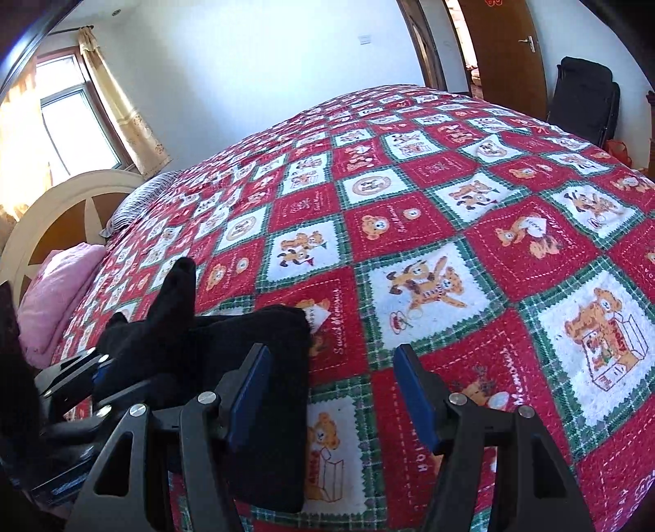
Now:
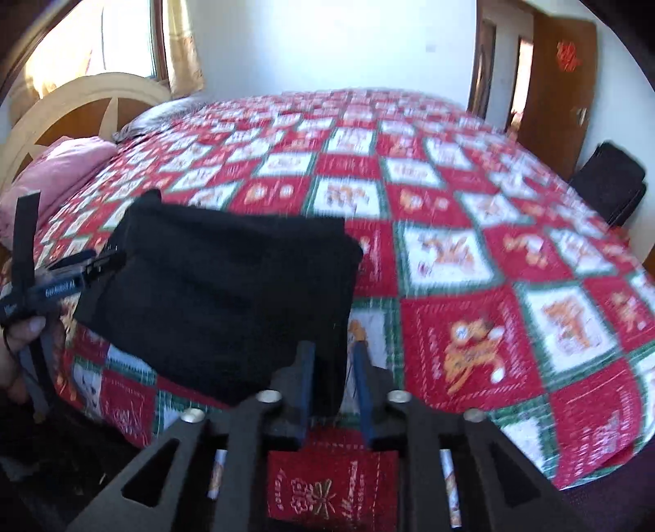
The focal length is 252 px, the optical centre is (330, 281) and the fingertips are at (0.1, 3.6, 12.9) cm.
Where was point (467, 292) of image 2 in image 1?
[456, 340]
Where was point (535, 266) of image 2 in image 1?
[545, 259]
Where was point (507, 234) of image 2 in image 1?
[499, 224]
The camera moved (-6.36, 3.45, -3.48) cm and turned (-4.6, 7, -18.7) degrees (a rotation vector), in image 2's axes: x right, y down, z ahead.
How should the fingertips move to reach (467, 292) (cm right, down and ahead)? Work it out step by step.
Same point in image 1: (456, 340)
Lens distortion: too large to triangulate
Depth by eye ≈ 17.8 cm
Right of the camera ≈ 10.8 cm
Down from the camera ≈ 0.9 cm
From the fingertips = (right, down, depth) − fingertips = (10.8, 0.9, 17.8) − (0.1, 3.6, 12.9) = (10.7, -2.7, 4.9) cm
Between the fingers? no
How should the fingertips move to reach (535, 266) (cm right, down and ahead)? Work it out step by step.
Same point in image 1: (545, 259)
Lens distortion: too large to triangulate
Depth by eye ≈ 17.8 cm
Right of the camera ≈ 19.3 cm
Down from the camera ≈ -1.4 cm
From the fingertips = (right, down, depth) − fingertips = (19.3, -1.4, 17.8) − (0.1, 3.6, 12.9) = (19.2, -5.0, 4.9) cm
Between the fingers? no
